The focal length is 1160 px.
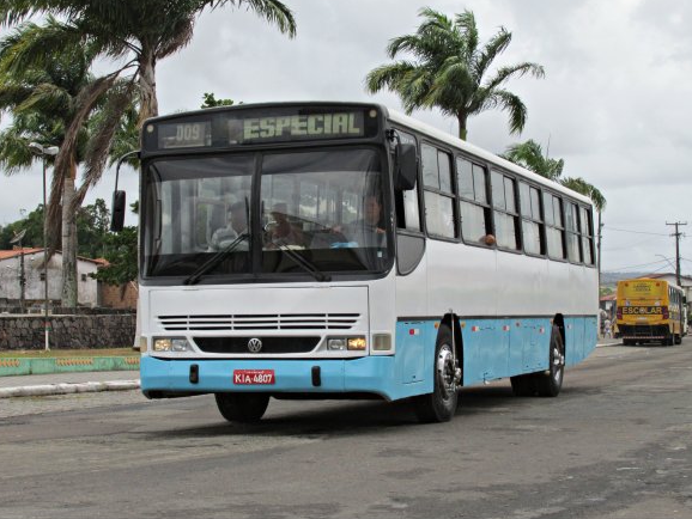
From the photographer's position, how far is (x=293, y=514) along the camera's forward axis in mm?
7102

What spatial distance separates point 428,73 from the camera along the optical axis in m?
39.0

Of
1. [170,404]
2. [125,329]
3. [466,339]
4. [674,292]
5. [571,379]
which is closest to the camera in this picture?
[466,339]

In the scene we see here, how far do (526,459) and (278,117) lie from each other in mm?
4473

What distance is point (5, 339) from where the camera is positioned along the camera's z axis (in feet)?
114

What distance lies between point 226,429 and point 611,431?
4.18 m

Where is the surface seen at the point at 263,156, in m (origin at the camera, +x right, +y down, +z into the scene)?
(-0.85, -1.07, 12.01)

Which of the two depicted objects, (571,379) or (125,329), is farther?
(125,329)

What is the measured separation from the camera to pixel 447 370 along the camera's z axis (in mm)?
13299

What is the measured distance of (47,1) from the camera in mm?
28104

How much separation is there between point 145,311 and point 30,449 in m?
1.95

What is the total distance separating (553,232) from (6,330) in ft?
69.0

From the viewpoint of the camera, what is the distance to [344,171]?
11.8 metres

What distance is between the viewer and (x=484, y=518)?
702 centimetres

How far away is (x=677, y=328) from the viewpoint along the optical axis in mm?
62094

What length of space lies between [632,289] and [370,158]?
5045 centimetres

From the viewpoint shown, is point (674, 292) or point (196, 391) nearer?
point (196, 391)

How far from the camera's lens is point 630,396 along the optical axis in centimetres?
1794

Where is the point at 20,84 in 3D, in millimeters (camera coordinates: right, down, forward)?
(-11176, -6031, 40099)

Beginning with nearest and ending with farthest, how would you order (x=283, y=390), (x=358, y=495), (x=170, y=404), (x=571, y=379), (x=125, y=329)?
(x=358, y=495), (x=283, y=390), (x=170, y=404), (x=571, y=379), (x=125, y=329)

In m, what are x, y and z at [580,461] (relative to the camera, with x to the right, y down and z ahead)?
(1.97, 1.70, 9.77)

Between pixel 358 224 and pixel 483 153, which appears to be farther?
pixel 483 153

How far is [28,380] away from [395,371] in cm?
1188
